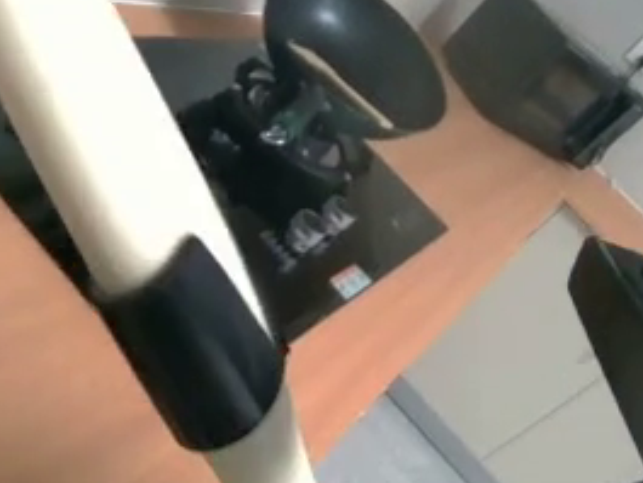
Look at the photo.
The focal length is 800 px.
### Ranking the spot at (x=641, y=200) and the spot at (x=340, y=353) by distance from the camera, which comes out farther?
Out of the spot at (x=641, y=200) and the spot at (x=340, y=353), the one further from the camera is the spot at (x=641, y=200).

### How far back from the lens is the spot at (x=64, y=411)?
In camera coordinates, the spot at (x=64, y=411) has a depth of 0.493 m.

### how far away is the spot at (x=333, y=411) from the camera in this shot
The spot at (x=333, y=411) appears at a camera distance of 0.718 m.

